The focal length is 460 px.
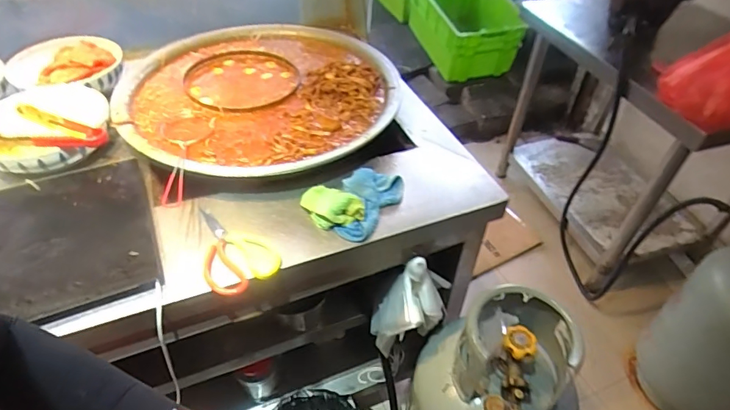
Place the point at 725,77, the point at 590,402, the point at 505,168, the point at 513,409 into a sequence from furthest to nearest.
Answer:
the point at 505,168 > the point at 590,402 > the point at 725,77 > the point at 513,409

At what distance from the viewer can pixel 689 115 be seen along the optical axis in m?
1.12

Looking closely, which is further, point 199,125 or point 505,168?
point 505,168

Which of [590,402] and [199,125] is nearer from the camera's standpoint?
[199,125]

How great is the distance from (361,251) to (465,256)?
0.915 ft

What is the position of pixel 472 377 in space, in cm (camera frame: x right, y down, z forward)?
(17.9, 28.5, 75.4)

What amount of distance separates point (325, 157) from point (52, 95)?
22.20 inches

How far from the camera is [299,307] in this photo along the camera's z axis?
35.15 inches

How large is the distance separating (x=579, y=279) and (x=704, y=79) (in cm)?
82.2

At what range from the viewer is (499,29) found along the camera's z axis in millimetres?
2411

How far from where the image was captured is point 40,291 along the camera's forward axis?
24.31 inches

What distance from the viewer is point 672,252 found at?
1737 mm

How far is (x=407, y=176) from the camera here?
0.88 meters

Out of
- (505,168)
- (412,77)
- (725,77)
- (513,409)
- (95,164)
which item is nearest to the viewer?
(513,409)

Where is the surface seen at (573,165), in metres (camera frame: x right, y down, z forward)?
(0.851, -0.161, 1.854)

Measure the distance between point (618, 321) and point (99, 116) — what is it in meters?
1.65

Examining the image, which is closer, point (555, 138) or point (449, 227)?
point (449, 227)

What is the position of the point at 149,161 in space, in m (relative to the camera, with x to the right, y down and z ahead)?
(-0.401, -0.080, 0.849)

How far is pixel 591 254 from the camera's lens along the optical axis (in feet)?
5.61

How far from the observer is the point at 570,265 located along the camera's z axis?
5.723ft

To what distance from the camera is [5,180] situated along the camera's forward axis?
2.617 feet

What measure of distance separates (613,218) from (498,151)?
2.230 ft

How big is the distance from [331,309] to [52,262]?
20.76 inches
